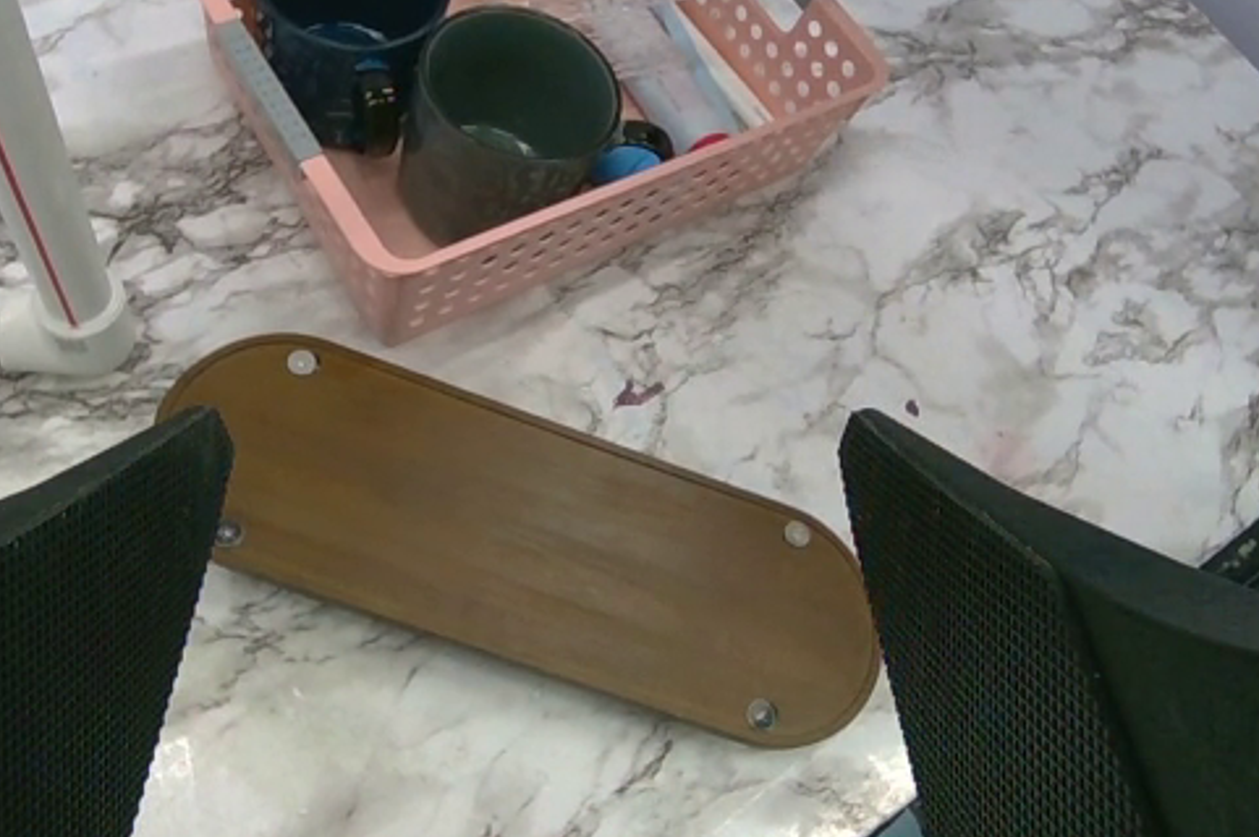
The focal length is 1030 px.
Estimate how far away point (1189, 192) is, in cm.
66.3
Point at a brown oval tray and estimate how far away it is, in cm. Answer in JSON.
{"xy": [399, 498], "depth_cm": 40.9}
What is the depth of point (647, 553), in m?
0.423
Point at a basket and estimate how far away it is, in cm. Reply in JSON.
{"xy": [812, 69], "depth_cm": 55.7}
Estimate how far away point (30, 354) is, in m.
0.403
